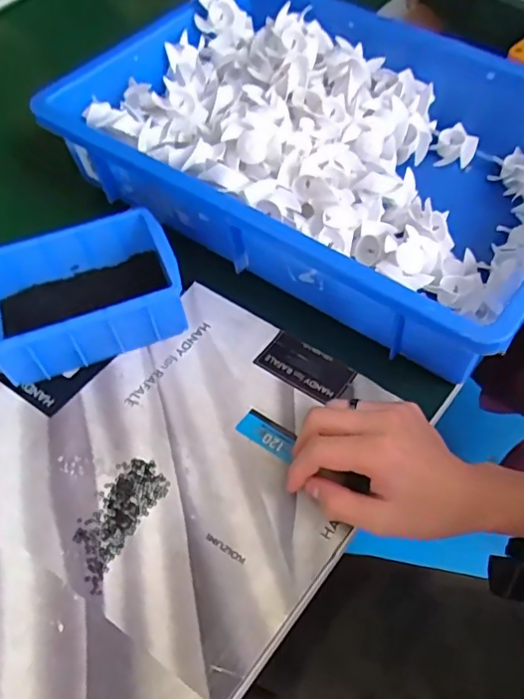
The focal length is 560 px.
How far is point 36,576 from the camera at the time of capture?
350 millimetres

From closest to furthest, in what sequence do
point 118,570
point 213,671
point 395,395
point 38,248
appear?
point 213,671 < point 118,570 < point 395,395 < point 38,248

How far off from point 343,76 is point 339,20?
0.211ft

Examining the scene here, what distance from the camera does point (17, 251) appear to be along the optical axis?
1.506ft

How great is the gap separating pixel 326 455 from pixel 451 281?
0.179 m

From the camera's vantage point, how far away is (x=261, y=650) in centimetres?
31.0

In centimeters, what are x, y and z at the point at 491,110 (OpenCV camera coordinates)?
(21.0, -21.1, 53.1)

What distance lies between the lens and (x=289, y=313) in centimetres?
45.8

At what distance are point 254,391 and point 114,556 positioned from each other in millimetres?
150

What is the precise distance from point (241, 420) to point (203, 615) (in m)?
0.138

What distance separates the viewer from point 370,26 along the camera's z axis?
22.02 inches

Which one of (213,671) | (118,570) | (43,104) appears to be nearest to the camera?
(213,671)

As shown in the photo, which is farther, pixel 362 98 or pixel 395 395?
pixel 362 98

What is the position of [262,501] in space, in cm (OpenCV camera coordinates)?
(0.1, 10.2, 36.6)

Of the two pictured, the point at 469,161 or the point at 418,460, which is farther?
the point at 469,161

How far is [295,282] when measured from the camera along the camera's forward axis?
0.454m

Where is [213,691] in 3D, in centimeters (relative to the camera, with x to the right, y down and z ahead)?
(-2.8, 19.4, 29.8)

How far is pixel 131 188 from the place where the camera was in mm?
515

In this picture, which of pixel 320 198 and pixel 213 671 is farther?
pixel 320 198

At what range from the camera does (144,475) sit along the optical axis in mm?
386

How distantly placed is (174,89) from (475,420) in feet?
2.764

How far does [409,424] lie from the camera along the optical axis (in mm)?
344

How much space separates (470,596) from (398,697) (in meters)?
0.105
